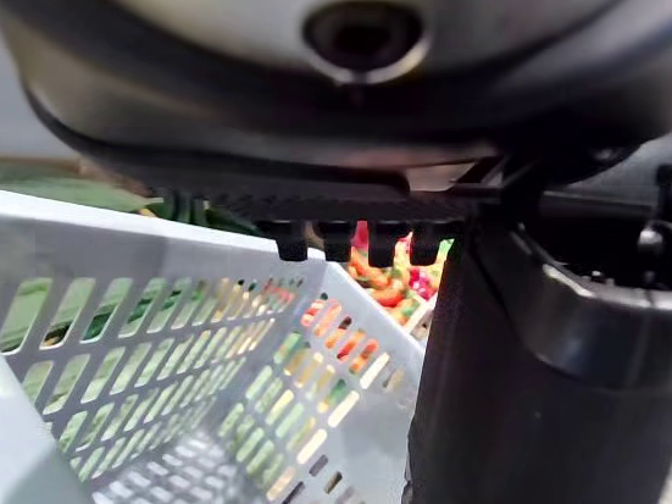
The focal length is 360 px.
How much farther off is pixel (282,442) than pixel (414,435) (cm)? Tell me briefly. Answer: 22.0 cm farther.
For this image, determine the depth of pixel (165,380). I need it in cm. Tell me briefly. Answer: Depth: 25.2 cm.
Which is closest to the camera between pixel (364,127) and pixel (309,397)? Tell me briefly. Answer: Pixel (364,127) is in front.
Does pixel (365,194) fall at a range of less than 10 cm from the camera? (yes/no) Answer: Yes
